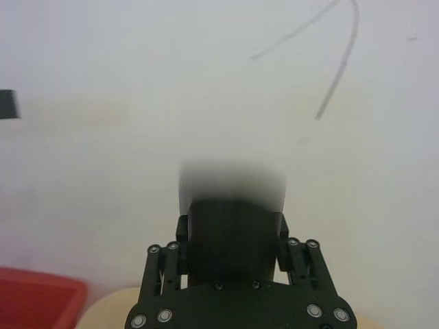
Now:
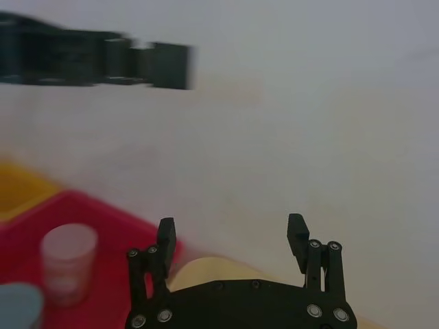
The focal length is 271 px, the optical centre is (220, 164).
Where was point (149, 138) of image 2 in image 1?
[19, 178]
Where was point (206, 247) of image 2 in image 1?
[114, 279]
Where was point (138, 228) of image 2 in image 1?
[28, 282]
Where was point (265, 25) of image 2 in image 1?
[111, 42]
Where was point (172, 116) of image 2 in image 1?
[39, 150]
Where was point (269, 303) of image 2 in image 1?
on the gripper
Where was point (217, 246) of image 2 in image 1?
[126, 275]
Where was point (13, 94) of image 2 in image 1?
out of view
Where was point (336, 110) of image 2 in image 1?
[200, 114]
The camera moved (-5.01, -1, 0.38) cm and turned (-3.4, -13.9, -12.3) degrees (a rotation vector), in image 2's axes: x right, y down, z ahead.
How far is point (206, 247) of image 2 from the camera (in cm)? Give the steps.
Match in image 1: (114, 279)
Lens distortion: small
With the camera's turn undone = (114, 279) rotated by (3.4, 13.9, 12.3) degrees = (167, 237)
Parallax in x = 167 − 206 = -39 px
Pixels from centre = 167 − 220 = -53 px
Depth = (focal length × move right − pixels from centre × move ahead) / parallax = (271 × (-5.01) − (-53) × 0.38) / (-39) = (-1357.71 − (-20.14)) / (-39) = -1337.57 / (-39) = 34.3 cm
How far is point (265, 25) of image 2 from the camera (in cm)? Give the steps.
Match in image 1: (111, 42)
Lens distortion: small
With the camera's turn undone = (111, 42) rotated by (3.4, 13.9, 12.3) degrees = (208, 16)
Parallax in x = 208 − 265 = -57 px
Pixels from centre = 208 − 220 = -12 px
Depth = (focal length × move right − pixels from centre × move ahead) / parallax = (271 × (-5.01) − (-12) × 0.38) / (-57) = (-1357.71 − (-4.56)) / (-57) = -1353.15 / (-57) = 23.7 cm
